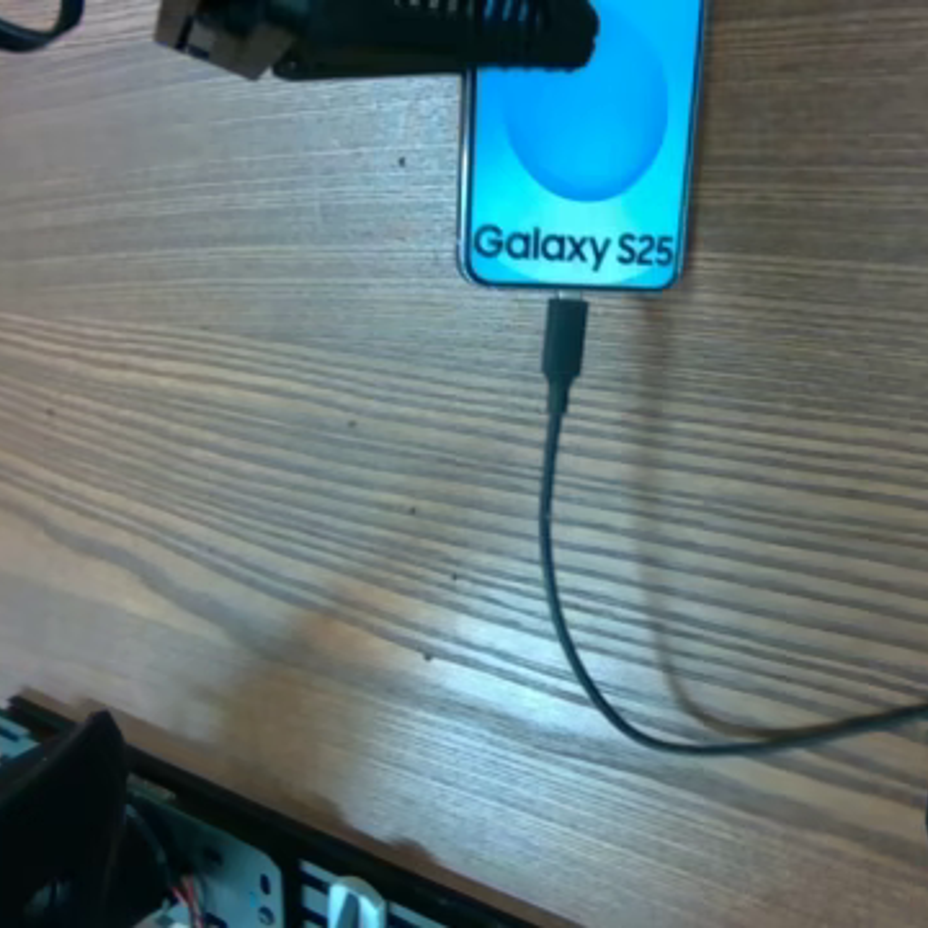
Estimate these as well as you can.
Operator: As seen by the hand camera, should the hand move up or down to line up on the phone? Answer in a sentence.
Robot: Per the wrist feed, pointing the jaws at the phone needs a move up.
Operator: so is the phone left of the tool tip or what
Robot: no
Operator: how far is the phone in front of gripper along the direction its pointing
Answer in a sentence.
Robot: The fingertips would draw even with the phone after a forward move of 7.5in.
